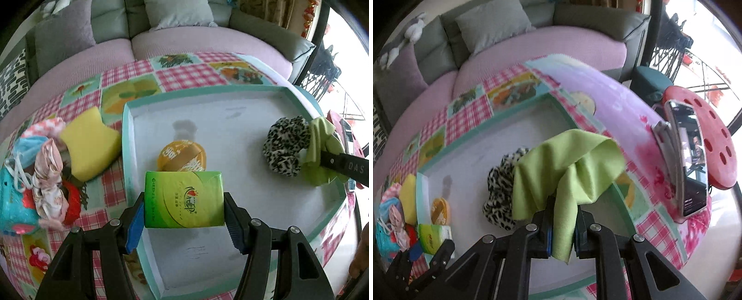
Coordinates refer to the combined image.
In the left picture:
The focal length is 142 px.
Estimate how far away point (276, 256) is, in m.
0.11
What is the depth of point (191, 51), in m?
0.35
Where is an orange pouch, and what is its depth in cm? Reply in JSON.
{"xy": [182, 157], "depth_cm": 14.4}
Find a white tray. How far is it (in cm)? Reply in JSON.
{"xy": [231, 108], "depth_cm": 19.9}
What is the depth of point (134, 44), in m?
0.48
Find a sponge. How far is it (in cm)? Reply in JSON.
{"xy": [90, 143], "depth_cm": 14.1}
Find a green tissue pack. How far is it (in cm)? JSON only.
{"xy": [184, 198], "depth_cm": 10.4}
